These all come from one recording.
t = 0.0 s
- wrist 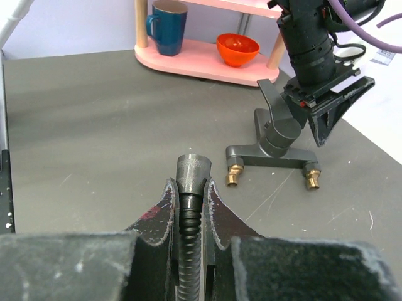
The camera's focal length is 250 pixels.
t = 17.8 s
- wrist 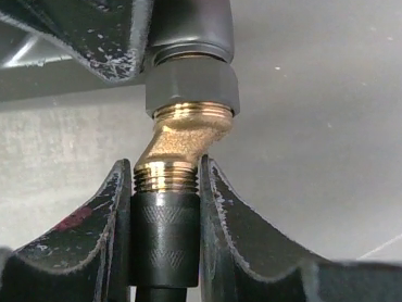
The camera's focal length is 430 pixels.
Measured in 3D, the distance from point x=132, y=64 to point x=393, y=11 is 16.2 cm.
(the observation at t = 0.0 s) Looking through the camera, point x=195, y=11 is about 72.2 cm away.
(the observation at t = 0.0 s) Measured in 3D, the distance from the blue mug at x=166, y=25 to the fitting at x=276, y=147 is 38.5 cm.
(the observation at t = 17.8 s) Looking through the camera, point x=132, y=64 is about 13.0 cm away.
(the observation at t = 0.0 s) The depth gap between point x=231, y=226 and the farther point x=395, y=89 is 45.0 cm.
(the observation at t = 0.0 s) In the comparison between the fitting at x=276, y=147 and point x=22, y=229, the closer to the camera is point x=22, y=229.
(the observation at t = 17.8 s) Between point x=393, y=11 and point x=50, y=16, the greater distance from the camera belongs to point x=393, y=11.
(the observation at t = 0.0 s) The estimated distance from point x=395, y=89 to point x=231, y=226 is 63.3 cm.
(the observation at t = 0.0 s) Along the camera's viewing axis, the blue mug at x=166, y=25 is 57.0 cm out.
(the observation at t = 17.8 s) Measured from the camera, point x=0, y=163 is 20.4 cm away.
